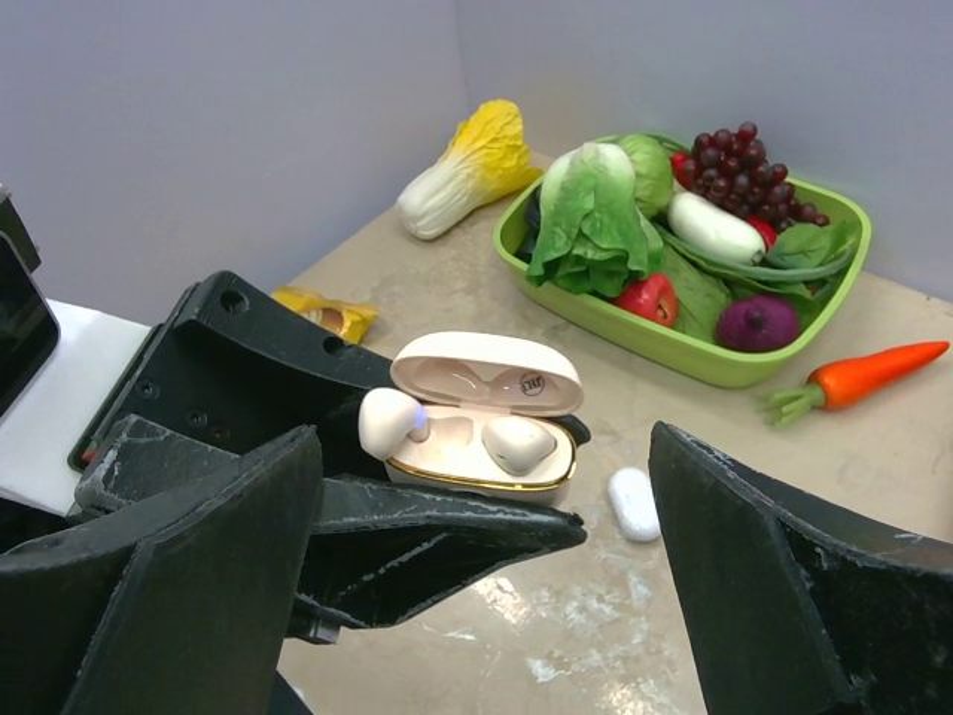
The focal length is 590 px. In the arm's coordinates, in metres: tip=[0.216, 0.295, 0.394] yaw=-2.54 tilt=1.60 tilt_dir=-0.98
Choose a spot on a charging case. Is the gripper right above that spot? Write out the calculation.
Charging case: at (471, 379)
Spot straight below the gripper: (486, 449)
Error right in the picture ≈ -0.003 m
Error up in the picture ≈ 0.019 m
Picture right, in the arm's axes = (cos(yaw), sin(yaw)) = (cos(-2.54), sin(-2.54)) = (-0.824, -0.566)
Picture up, in the arm's axes = (-sin(yaw), cos(yaw)) = (0.566, -0.824)
Move = error right × picture right + error up × picture up = -0.003 × (-0.824, -0.566) + 0.019 × (0.566, -0.824) = (0.013, -0.014) m
New position = tip + move = (0.216, 0.295) + (0.013, -0.014) = (0.229, 0.281) m
Length of the move = √(0.013² + (-0.014)²) = 0.019 m
Lined up (within 0.02 m)? 0.019 < 0.02, so yes
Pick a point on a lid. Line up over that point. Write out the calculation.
Lid: at (521, 376)
Spot straight below the gripper: (486, 449)
Error right in the picture ≈ 0.010 m
Error up in the picture ≈ 0.017 m
Picture right, in the arm's axes = (cos(yaw), sin(yaw)) = (cos(-2.54), sin(-2.54)) = (-0.824, -0.566)
Picture up, in the arm's axes = (-sin(yaw), cos(yaw)) = (0.566, -0.824)
Move = error right × picture right + error up × picture up = 0.010 × (-0.824, -0.566) + 0.017 × (0.566, -0.824) = (0.001, -0.020) m
New position = tip + move = (0.216, 0.295) + (0.001, -0.020) = (0.217, 0.275) m
Length of the move = √(0.001² + (-0.020)²) = 0.02002 m
Already lined up (within 0.02 m)? 0.02002 ≥ 0.02, so no
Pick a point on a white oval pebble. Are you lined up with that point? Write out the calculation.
White oval pebble: at (630, 484)
Spot straight below the gripper: (486, 449)
Error right in the picture ≈ 0.077 m
Error up in the picture ≈ 0.176 m (measured parallel to the ground, though from here the point appears below the landing spot)
Picture right, in the arm's axes = (cos(yaw), sin(yaw)) = (cos(-2.54), sin(-2.54)) = (-0.824, -0.566)
Picture up, in the arm's axes = (-sin(yaw), cos(yaw)) = (0.566, -0.824)
Move = error right × picture right + error up × picture up = 0.077 × (-0.824, -0.566) + 0.176 × (0.566, -0.824) = (0.036, -0.189) m
New position = tip + move = (0.216, 0.295) + (0.036, -0.189) = (0.252, 0.106) m
Length of the move = √(0.036² + (-0.189)²) = 0.192 m
Lined up (within 0.02 m)? 0.192 ≥ 0.02, so no
